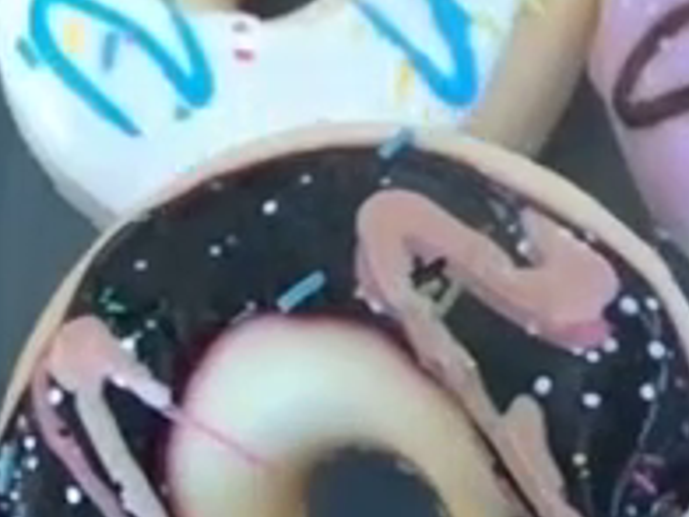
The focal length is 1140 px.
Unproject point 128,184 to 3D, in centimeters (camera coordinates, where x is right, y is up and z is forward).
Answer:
(-2.5, 0.8, 13.9)

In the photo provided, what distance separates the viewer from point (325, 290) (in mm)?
105

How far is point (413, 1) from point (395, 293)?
0.042 m

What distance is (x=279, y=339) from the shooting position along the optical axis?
105 millimetres

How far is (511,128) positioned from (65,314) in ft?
0.172

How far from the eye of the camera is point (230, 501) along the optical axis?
0.342ft

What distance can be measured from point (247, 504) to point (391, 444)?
0.047 feet

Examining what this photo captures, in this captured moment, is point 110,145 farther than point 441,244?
Yes

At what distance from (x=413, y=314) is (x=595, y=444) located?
0.020m

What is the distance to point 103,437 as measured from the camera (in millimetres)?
105

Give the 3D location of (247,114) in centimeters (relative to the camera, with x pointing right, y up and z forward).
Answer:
(-1.0, 1.6, 13.4)

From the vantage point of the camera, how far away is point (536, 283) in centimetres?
10.1

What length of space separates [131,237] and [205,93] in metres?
0.030

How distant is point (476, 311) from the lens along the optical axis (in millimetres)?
101

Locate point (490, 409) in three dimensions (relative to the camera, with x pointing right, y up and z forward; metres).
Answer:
(0.013, -0.013, 0.098)

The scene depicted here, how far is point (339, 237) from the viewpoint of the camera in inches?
4.16

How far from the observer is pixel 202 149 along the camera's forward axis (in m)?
0.134

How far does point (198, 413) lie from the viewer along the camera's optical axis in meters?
0.105

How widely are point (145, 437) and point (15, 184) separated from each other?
0.079m
